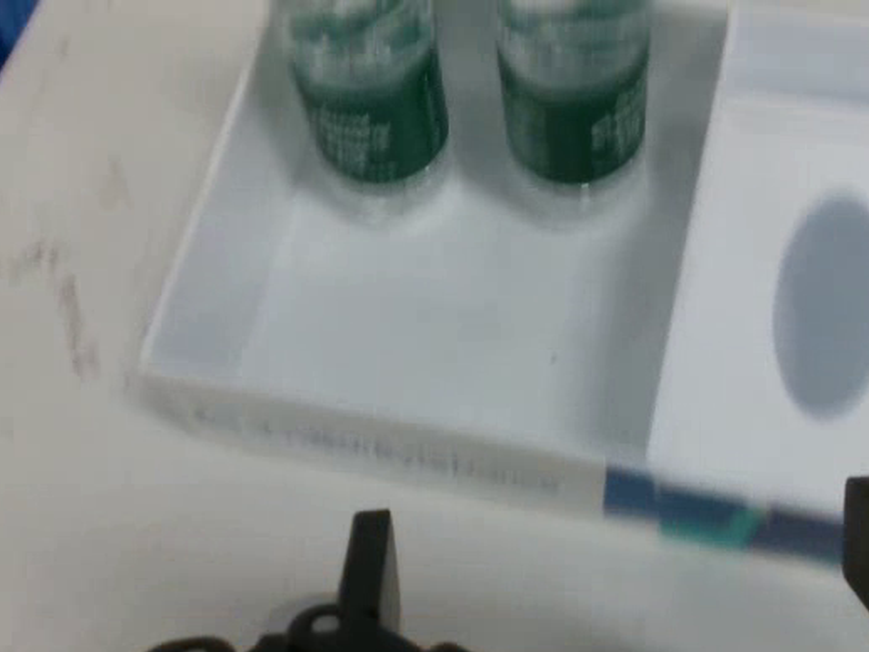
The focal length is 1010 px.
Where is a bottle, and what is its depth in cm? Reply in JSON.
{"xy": [362, 54], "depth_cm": 37.6}
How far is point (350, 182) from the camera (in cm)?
44.8
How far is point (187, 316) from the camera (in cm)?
41.1
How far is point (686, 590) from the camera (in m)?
0.411
